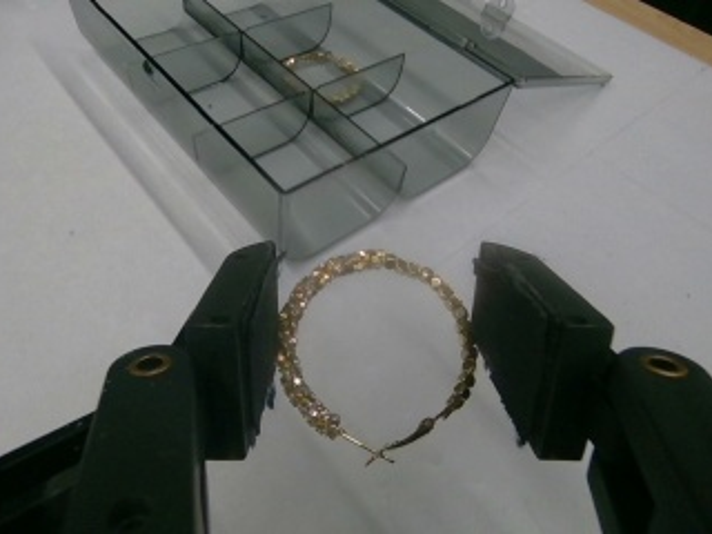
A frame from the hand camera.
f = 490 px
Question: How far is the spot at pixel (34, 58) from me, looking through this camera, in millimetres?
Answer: Roughly 248 mm.

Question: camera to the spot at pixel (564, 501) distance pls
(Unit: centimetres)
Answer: Roughly 15.2 cm.

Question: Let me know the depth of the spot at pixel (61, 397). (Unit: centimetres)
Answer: Roughly 15.0 cm.

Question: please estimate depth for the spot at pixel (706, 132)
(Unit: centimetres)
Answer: Roughly 28.1 cm.

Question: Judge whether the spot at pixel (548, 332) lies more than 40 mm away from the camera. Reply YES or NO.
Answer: YES.

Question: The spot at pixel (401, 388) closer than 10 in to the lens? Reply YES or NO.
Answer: YES.

